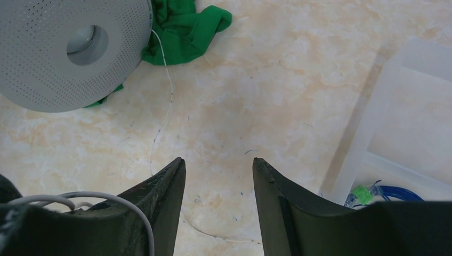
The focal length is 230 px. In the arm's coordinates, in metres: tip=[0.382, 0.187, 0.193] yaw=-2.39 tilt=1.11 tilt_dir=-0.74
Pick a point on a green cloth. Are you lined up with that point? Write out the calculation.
Green cloth: pixel (185, 29)
Where the gripper would land, going straight down: (241, 174)
Error right in the image ~ -0.079 m
Error up in the image ~ 0.217 m
Image right, in the arm's axes = (cos(yaw), sin(yaw)) = (cos(-2.39), sin(-2.39)) = (-0.731, -0.683)
Image up, in the arm's axes = (-sin(yaw), cos(yaw)) = (0.683, -0.731)
Move = error right * image right + error up * image up = -0.079 * (-0.731, -0.683) + 0.217 * (0.683, -0.731) = (0.206, -0.105) m
Target = tip + move = (0.382, 0.187) + (0.206, -0.105) = (0.588, 0.082) m
Length of the move = sqrt(0.206**2 + (-0.105)**2) = 0.231 m
Lined up (within 0.02 m)? 0.231 >= 0.02, so no
